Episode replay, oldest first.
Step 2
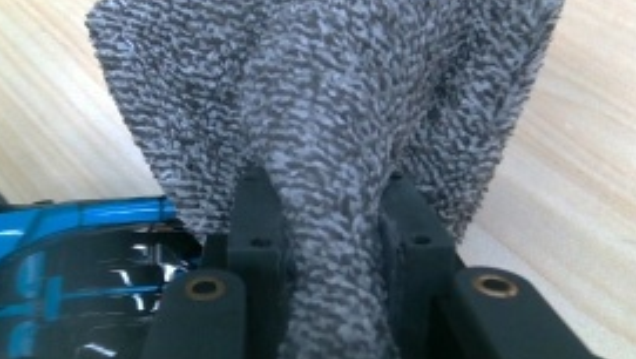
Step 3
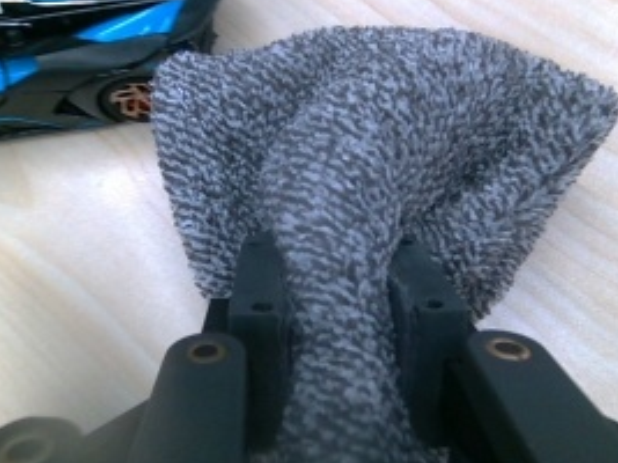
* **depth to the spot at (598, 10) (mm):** 160
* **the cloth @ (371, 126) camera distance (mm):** 86
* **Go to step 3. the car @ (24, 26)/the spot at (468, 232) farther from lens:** car @ (24, 26)
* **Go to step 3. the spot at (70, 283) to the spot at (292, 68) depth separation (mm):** 39
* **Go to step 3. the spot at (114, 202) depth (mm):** 142
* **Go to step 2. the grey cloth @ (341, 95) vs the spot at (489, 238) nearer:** grey cloth @ (341, 95)
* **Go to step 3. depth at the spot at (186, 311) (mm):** 133
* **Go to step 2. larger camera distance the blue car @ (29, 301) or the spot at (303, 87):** blue car @ (29, 301)
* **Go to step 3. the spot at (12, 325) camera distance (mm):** 131
